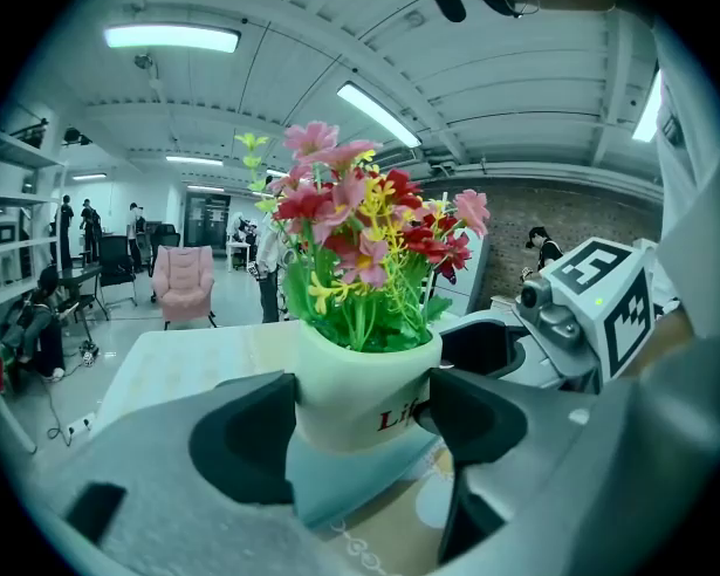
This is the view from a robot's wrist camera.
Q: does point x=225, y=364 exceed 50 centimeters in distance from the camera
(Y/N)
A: N.
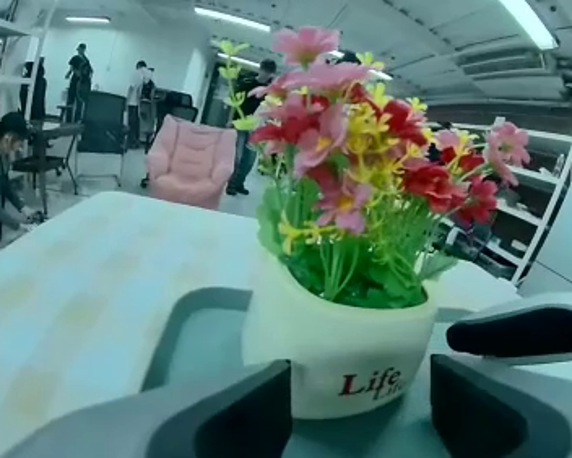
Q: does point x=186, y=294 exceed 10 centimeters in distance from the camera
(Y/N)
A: Y.
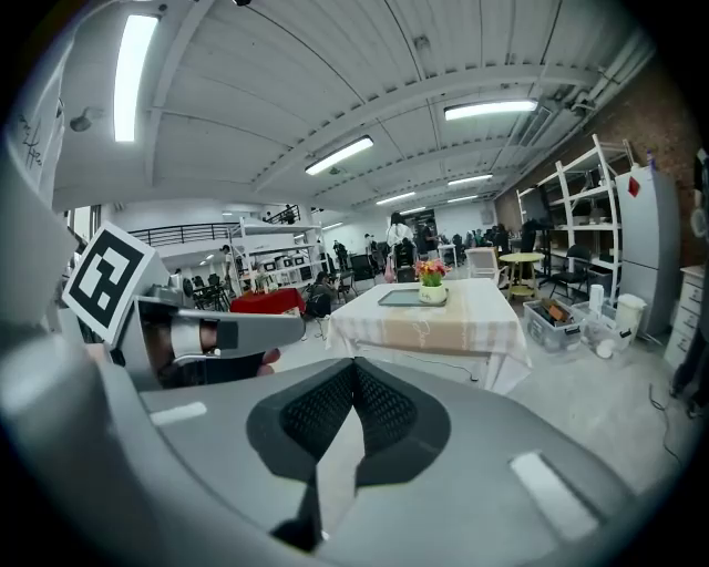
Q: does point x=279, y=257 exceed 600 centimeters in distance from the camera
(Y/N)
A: N.
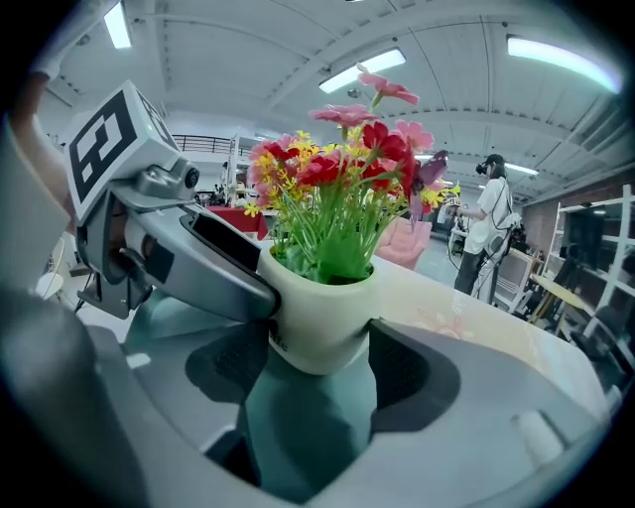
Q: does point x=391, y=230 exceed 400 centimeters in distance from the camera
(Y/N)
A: N.
